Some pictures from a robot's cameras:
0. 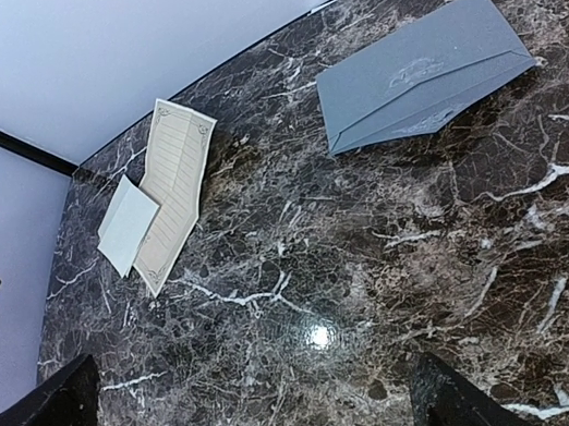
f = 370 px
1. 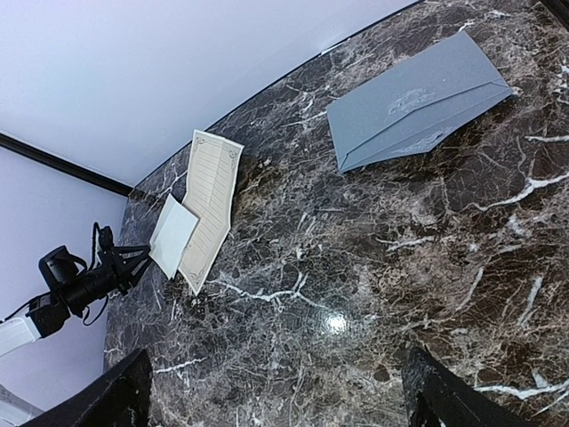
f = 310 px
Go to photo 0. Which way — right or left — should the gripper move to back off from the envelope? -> left
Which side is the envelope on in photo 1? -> right
